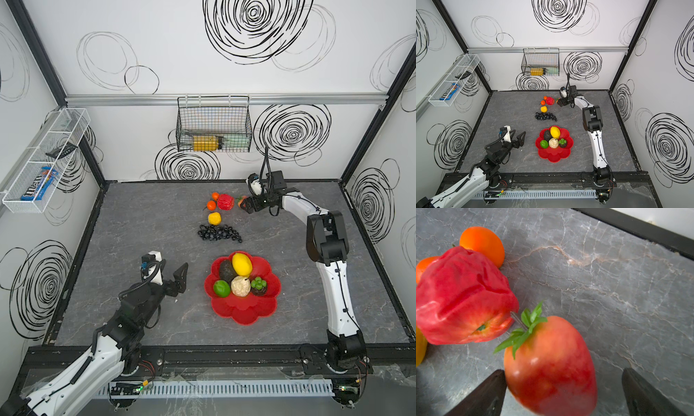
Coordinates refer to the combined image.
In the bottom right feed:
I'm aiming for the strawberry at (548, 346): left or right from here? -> Left, no doubt.
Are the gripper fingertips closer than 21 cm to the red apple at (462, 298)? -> yes
